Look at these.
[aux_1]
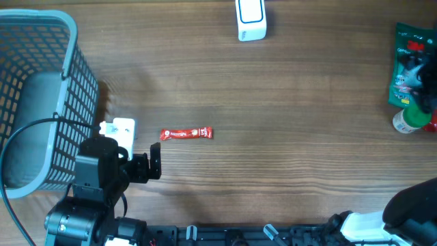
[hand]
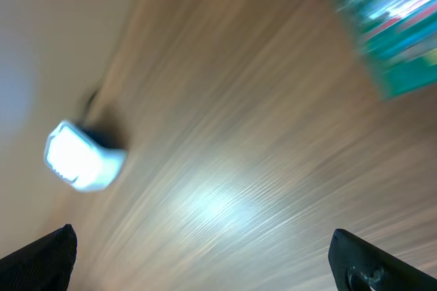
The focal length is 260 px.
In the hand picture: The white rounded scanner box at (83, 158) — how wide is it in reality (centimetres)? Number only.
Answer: 15.1
